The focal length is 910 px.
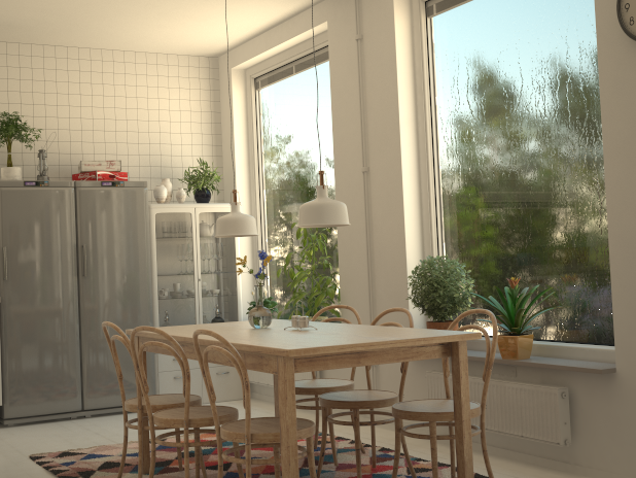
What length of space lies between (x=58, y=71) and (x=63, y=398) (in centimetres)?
258

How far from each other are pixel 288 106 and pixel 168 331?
3094 mm

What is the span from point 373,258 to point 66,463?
2.28 m

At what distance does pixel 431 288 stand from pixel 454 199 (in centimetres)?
58

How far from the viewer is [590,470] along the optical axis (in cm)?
444

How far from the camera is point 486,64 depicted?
5.25 meters

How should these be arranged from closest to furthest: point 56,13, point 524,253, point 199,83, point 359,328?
point 359,328
point 524,253
point 56,13
point 199,83

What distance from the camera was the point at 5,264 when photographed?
6.34 meters

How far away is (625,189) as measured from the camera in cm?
423

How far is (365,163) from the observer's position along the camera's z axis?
19.5 feet

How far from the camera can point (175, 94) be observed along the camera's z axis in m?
7.67

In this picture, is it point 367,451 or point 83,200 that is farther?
point 83,200

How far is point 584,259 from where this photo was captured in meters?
4.67

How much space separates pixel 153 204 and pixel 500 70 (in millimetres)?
3048

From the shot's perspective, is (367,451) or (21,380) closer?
(367,451)

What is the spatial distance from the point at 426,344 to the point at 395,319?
1979 millimetres

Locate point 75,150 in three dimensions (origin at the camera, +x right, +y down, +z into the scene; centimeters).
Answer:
(-194, -71, 720)

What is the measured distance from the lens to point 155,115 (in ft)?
24.8

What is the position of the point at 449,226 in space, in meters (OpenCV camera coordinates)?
(0.79, -0.08, 5.56)

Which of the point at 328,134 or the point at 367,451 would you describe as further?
the point at 328,134

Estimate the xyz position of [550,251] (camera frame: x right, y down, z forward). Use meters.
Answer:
(1.21, 0.07, 4.87)

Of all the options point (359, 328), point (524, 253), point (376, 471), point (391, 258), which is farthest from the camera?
point (391, 258)

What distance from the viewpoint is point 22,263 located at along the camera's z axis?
6433 millimetres
